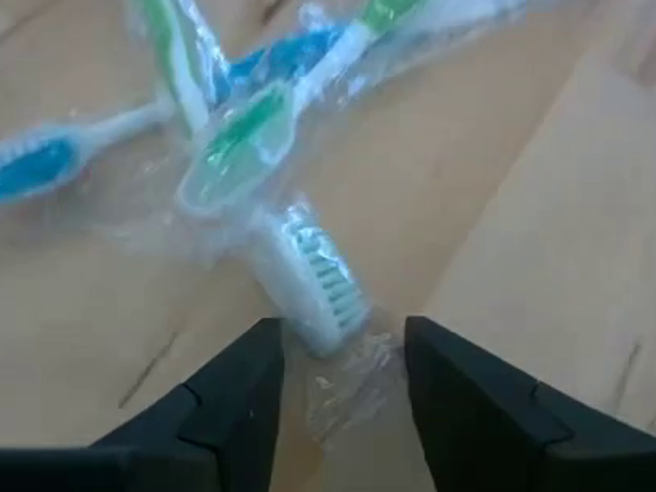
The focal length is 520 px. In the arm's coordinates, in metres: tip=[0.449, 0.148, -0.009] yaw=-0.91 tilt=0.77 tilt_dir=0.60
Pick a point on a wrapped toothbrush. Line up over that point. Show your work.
Wrapped toothbrush: at (300, 269)
Spot straight below the gripper: (348, 331)
Offset right in the image ≈ -0.011 m
Offset up in the image ≈ 0.012 m
Image right, in the arm's axes = (cos(yaw), sin(yaw)) = (cos(-0.91), sin(-0.91)) = (0.614, -0.790)
Image up, in the arm's axes = (-sin(yaw), cos(yaw)) = (0.790, 0.614)
Move = offset right × image right + offset up × image up = -0.011 × (0.614, -0.790) + 0.012 × (0.790, 0.614) = (0.003, 0.016) m
Target = tip + move = (0.449, 0.148) + (0.003, 0.016) = (0.452, 0.164) m
Distance to move = √(0.003² + 0.016²) = 0.016 m
Lined up before moving (within 0.02 m)? 0.016 < 0.02, so yes
